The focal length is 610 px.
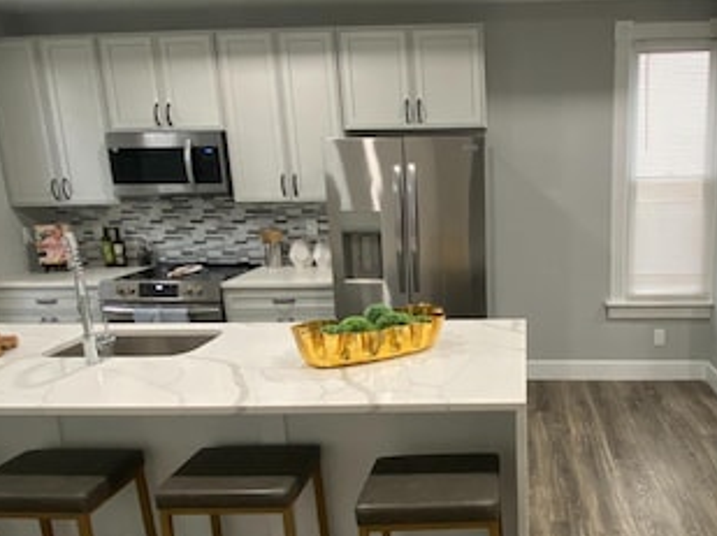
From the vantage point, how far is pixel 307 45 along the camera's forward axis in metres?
3.94

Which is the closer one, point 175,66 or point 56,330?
point 56,330

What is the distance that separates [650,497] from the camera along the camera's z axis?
253 centimetres

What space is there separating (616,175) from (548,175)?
45 cm

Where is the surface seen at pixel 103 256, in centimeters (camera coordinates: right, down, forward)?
(-165, -6, 473)

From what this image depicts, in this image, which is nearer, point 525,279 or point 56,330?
point 56,330

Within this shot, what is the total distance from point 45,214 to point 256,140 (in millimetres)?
1650

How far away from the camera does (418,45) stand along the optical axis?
148 inches

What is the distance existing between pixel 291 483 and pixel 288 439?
0.29m

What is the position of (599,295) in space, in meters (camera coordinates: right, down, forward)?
(1.68, 0.19, 3.93)

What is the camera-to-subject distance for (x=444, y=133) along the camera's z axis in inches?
151

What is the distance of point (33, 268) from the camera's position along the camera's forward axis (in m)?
4.71

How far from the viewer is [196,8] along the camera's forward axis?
4.19 metres

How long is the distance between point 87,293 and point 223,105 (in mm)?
2061

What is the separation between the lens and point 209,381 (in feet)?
6.68

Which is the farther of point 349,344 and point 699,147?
point 699,147

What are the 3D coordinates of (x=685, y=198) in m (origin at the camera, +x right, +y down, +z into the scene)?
(2.19, -0.47, 3.69)

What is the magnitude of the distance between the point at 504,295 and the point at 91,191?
276 centimetres

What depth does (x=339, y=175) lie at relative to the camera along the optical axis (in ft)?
12.1

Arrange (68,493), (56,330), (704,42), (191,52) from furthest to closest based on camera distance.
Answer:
(191,52), (704,42), (56,330), (68,493)

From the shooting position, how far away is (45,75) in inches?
172

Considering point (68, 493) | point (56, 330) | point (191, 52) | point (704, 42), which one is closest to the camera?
point (68, 493)

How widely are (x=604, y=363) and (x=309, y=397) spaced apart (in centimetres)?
287
